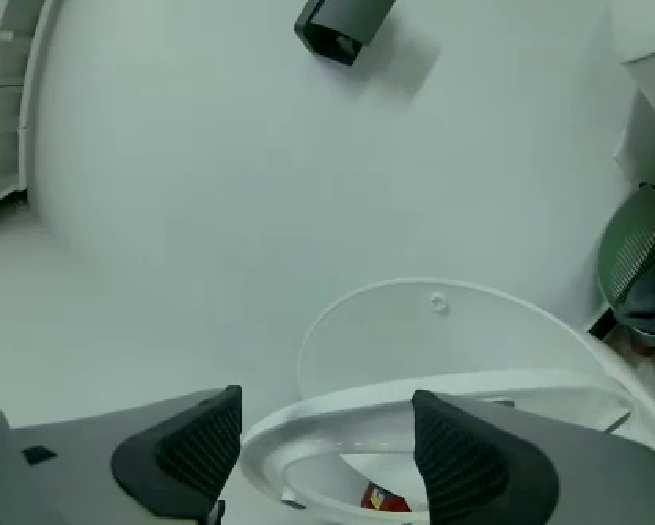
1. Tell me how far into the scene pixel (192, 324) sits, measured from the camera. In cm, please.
Looks like 80.8 centimetres.
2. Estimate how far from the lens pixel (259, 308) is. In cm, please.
Around 69.9 centimetres.
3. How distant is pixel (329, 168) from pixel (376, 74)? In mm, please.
Roughly 223 millimetres in a straight line.
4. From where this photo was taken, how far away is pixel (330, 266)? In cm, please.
Maybe 59.6 centimetres.
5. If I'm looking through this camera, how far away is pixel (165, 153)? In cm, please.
Maybe 56.7 centimetres.
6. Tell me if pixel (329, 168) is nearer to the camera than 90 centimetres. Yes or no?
yes
